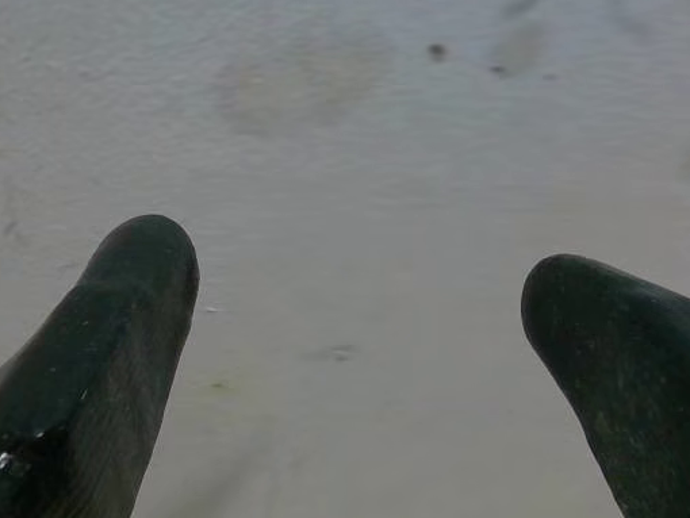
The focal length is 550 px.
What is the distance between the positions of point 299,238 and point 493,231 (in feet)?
0.376

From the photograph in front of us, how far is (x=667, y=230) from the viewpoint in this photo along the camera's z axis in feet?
1.157

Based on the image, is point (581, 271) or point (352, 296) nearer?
point (581, 271)

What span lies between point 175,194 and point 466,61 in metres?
0.155

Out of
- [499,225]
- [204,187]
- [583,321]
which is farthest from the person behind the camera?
[499,225]

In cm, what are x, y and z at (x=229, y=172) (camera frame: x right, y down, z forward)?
(-5.6, -4.2, 26.4)

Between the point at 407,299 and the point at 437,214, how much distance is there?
58mm

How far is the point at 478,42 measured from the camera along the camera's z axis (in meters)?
0.261

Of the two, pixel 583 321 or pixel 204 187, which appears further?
pixel 204 187

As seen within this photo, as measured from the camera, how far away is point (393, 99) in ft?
0.873

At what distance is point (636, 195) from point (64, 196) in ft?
1.040

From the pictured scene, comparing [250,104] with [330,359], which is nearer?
[250,104]

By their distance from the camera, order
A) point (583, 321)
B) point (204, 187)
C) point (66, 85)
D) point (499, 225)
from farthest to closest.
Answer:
point (499, 225), point (204, 187), point (66, 85), point (583, 321)

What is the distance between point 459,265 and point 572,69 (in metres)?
0.123

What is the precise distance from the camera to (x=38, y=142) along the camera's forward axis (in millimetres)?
233

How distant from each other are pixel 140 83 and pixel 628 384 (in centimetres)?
22.2

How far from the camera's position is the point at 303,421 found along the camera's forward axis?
14.23 inches

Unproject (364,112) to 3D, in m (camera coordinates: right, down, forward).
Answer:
(0.009, -0.072, 0.266)

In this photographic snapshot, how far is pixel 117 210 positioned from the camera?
0.846ft

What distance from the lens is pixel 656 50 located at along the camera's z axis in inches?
11.26

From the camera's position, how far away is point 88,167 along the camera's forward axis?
0.801ft

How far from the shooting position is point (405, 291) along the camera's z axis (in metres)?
0.330

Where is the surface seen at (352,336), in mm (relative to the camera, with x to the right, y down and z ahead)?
(4, 47, 337)
